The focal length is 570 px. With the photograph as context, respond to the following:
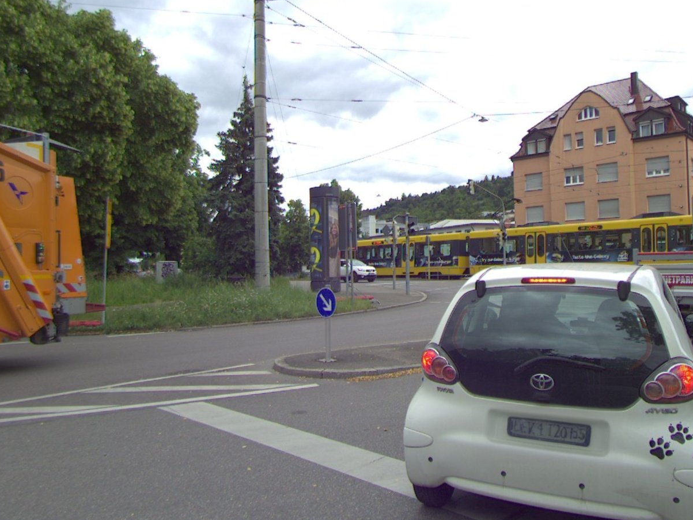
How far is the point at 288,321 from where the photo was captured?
15088mm

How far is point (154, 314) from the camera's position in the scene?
51.6ft

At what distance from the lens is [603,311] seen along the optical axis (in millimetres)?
2992

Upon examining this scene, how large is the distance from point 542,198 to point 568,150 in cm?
495

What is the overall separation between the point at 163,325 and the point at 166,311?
149 cm

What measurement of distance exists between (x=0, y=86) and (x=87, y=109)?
202cm

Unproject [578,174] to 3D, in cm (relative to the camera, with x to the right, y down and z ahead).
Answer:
(2356, -827, 5725)

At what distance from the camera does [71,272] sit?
28.9 ft

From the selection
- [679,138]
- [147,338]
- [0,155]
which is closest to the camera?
[0,155]

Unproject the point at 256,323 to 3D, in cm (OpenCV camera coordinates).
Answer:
(-237, 160, 1503)

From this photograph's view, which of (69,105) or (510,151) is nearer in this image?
(69,105)

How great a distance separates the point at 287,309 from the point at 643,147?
4381 centimetres

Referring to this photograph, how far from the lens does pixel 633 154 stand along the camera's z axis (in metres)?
49.7

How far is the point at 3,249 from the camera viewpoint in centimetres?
797

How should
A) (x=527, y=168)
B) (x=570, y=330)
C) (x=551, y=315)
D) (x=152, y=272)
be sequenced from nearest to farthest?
(x=570, y=330), (x=551, y=315), (x=152, y=272), (x=527, y=168)

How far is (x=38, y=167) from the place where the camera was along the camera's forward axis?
27.8 feet

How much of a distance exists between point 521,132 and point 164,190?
1782 inches

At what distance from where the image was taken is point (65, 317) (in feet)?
28.5

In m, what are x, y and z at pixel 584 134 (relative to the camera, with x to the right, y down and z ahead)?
(22.12, -11.18, 52.27)

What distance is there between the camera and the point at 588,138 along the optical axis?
5205cm

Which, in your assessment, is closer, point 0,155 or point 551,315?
point 551,315

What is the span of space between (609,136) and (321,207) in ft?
118

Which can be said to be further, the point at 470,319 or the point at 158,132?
the point at 158,132
